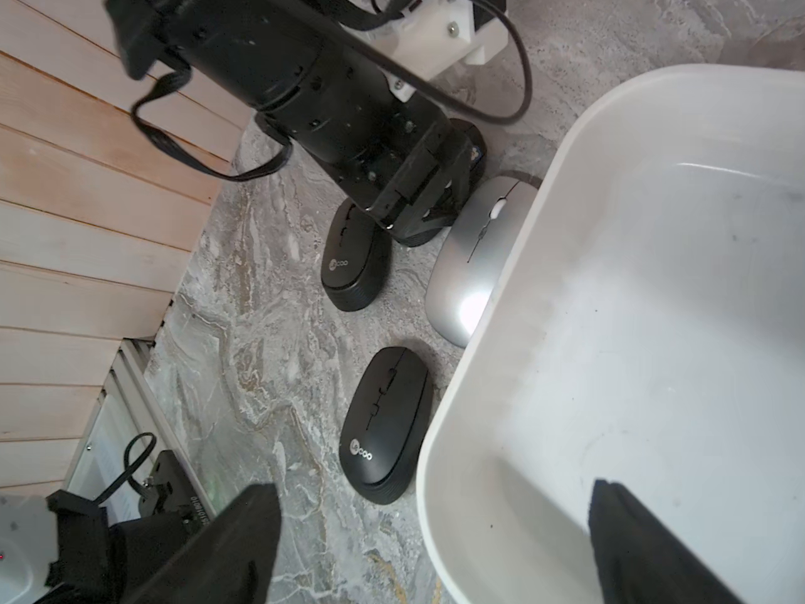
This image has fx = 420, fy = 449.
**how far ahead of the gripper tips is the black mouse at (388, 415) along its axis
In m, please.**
approximately 0.144 metres

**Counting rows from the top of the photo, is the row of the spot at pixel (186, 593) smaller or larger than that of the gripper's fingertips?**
larger

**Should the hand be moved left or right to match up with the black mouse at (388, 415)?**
left

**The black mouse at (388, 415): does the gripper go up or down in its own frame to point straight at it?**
down

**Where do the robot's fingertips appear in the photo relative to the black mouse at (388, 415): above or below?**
below

